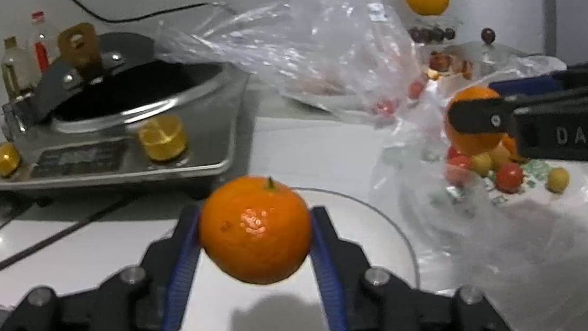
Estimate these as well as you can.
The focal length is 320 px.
(1) On a slide of this picture viewed from its printed side, which way from the red tomato near (509, 175) is the orange near (255, 225), right or left?
Solution: Left.
(2) If a second camera were placed far out along the first camera's view direction, facing back at it, which object would it see as closer, the orange near (255, 225) or the red tomato near (509, 175)?
Solution: The red tomato.
(3) Which of the orange near (255, 225) or the red tomato near (509, 175) does not have the other one to its right, from the camera's view?
Solution: The red tomato.
(4) Suppose the red tomato near (509, 175) and the orange near (255, 225) traded spots. Would the red tomato near (509, 175) then be nearer the camera than the orange near (255, 225)?
Solution: Yes.
